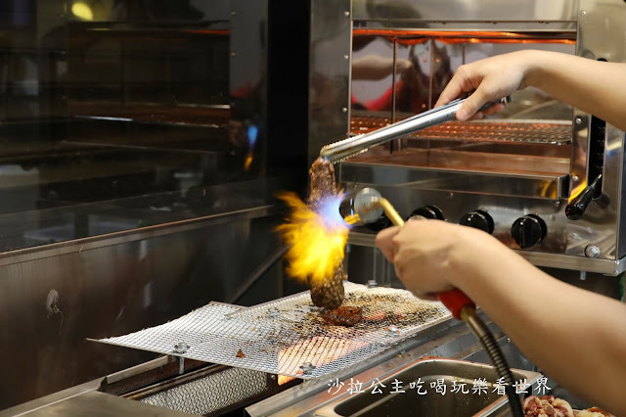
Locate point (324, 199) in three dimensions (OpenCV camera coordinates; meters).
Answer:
(0.03, -0.02, 2.11)

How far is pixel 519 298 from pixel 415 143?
2272 millimetres

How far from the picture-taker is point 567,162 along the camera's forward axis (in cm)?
286

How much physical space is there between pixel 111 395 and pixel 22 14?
109cm

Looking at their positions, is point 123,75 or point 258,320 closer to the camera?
point 258,320

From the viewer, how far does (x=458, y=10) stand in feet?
8.80

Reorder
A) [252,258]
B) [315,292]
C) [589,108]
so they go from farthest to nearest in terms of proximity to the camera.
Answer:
[252,258]
[315,292]
[589,108]

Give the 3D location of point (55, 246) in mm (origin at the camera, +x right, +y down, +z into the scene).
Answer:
(-728, 106, 2217)

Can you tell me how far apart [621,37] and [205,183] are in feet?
4.94

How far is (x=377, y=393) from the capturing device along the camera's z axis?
5.66 ft

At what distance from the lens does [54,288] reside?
2.25 m

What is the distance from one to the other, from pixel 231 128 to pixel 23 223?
1.09m

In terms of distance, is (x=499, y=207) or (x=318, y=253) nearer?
(x=318, y=253)

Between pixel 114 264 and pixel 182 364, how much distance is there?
713 millimetres

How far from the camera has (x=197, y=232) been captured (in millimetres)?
2836

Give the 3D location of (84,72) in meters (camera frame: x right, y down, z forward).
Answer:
(-0.69, -0.41, 2.36)

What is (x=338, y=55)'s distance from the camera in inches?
117

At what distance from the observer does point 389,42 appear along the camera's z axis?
292 cm

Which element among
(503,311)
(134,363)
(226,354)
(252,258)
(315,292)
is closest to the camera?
(503,311)

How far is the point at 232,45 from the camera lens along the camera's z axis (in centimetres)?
306

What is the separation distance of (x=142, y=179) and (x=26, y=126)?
1.70ft

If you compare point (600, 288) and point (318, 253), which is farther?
point (600, 288)

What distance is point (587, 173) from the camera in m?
2.51
